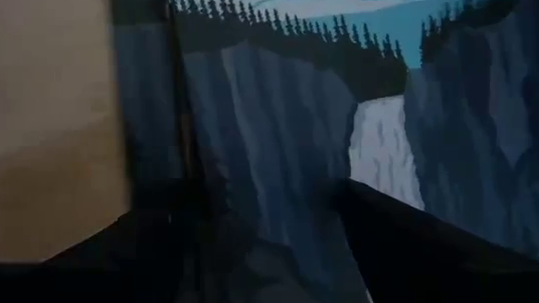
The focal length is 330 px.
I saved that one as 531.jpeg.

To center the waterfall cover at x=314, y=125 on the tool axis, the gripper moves 1.8 cm to the right and 2.0 cm up.
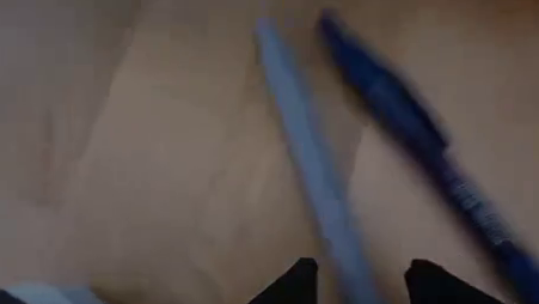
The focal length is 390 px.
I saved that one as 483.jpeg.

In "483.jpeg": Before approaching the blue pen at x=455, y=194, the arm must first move 2.9 cm to the right and 1.9 cm up.
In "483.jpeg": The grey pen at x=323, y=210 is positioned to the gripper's left.
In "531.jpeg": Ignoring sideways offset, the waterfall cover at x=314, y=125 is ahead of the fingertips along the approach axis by 1.3 cm.
